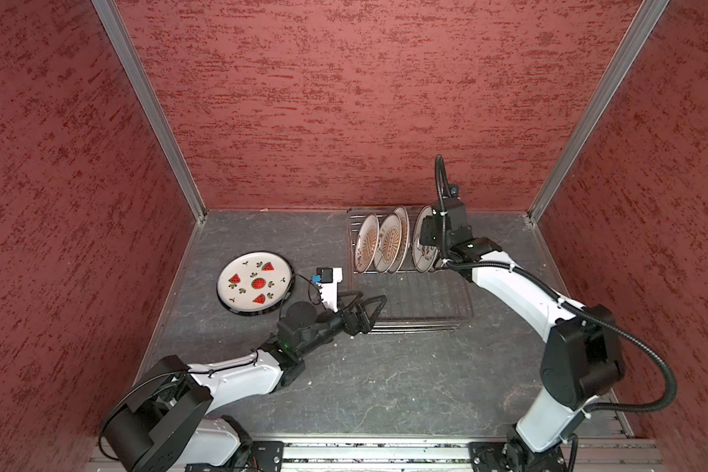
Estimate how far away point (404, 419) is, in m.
0.814
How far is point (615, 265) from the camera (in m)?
0.908
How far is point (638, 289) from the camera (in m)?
0.832
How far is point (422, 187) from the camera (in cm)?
119.6
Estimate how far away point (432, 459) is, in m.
0.766
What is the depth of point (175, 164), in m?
1.096
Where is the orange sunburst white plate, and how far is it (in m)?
(366, 246), 1.093 m
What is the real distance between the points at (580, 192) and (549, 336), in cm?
75.6
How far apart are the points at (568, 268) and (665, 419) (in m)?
0.464
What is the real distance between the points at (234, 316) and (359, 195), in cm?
57.6
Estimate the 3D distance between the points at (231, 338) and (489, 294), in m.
0.745
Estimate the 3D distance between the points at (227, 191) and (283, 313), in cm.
50.8
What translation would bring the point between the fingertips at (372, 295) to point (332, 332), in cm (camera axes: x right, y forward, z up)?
-8.7, -7.7, -6.6
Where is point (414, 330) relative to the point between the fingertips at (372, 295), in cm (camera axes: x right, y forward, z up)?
12.1, 15.2, -11.8
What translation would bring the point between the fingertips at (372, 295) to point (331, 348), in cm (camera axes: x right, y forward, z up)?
-10.2, 13.2, -16.0
